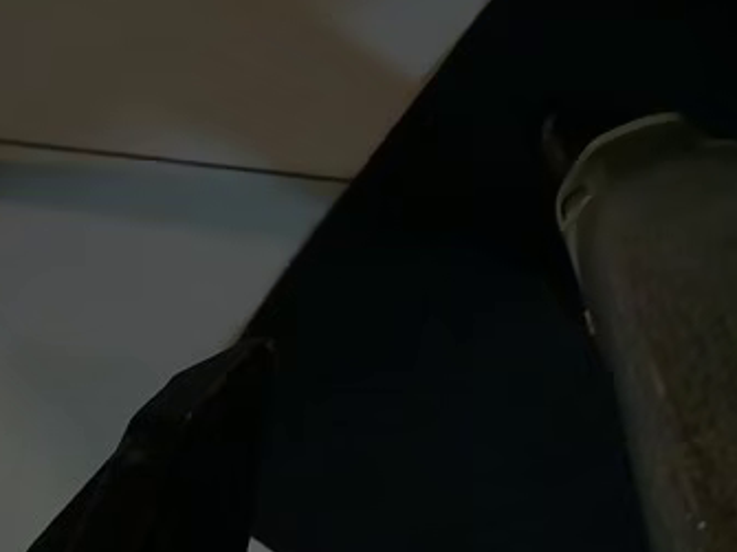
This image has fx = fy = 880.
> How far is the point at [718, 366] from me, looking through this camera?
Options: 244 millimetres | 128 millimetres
128 millimetres
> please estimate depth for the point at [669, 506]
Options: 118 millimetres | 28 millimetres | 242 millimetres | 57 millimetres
118 millimetres
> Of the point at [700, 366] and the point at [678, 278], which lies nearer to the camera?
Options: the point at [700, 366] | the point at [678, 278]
the point at [700, 366]
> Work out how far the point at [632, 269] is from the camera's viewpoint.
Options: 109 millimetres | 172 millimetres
172 millimetres
